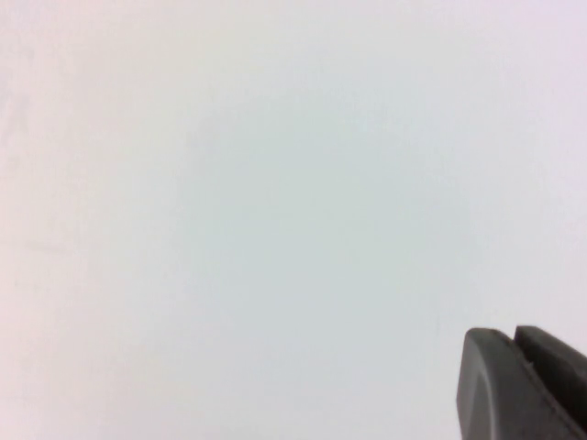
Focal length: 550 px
(1) At what distance from the camera does the spot at column 584, row 399 appear? Reply in plain English.
Solution: In camera coordinates, the spot at column 584, row 399 has a depth of 3.4 inches.
(2) Determine whether the spot at column 550, row 399 is located at a distance greater than 5 inches from the camera.
Solution: No.
(3) Say whether the spot at column 565, row 383 is located less than 8 inches from the camera that shot this.
Solution: Yes.
(4) Find the real distance, not the image one, between the spot at column 526, row 401 and the spot at column 584, row 399. Reply in plain English.
Solution: In the real scene, the spot at column 526, row 401 and the spot at column 584, row 399 are separated by 0.4 inches, point to point.
(5) What's the depth to the spot at column 526, row 401? Reply in plain English.
Solution: From the lens, the spot at column 526, row 401 is about 3.3 inches away.
